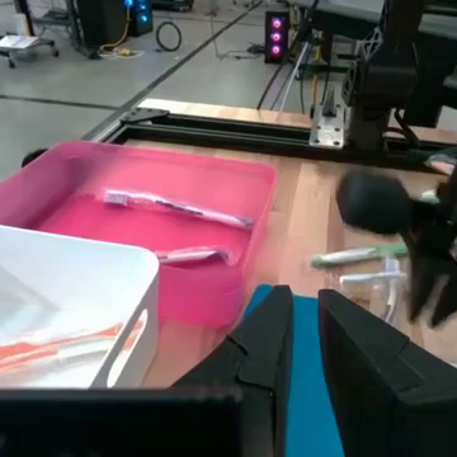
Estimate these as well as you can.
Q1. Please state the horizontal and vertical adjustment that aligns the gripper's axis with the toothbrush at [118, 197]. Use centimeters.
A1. It's 18.6 cm left and 7.0 cm down in the gripper's frame.

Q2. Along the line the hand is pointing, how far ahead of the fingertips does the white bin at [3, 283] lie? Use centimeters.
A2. I'd say 21.2 cm.

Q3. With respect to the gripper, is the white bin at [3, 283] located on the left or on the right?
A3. Left.

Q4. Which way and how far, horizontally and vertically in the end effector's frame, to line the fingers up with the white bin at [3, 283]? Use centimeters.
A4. To line the gripper up with the white bin at [3, 283] in its own frame, it should move 23.5 cm left and 10.3 cm down.

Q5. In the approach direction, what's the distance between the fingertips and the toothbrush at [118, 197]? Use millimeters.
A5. 368 mm or so.

